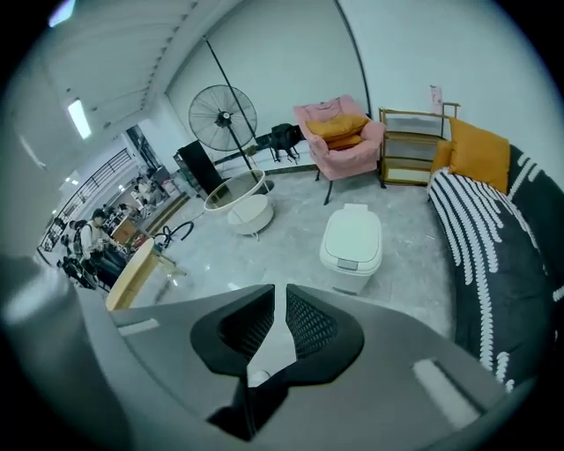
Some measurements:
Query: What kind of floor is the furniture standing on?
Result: A shiny, light grey floor
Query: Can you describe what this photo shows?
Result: A wide-angle view from a gripper shows a room with a pink armchair, a large fan, a white bin and a black-and-white patterned cover on the right, with people in the background on the left.
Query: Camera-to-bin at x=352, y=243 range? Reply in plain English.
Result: Roughly 43.3 centimetres from the viewpoint.
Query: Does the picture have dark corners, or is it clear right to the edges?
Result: The corners are black and the edges are dark, as with a fisheye lens.
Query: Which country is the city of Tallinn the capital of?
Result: Tallinn is the capital of Estonia.
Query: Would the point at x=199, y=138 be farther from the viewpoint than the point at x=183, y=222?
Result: No
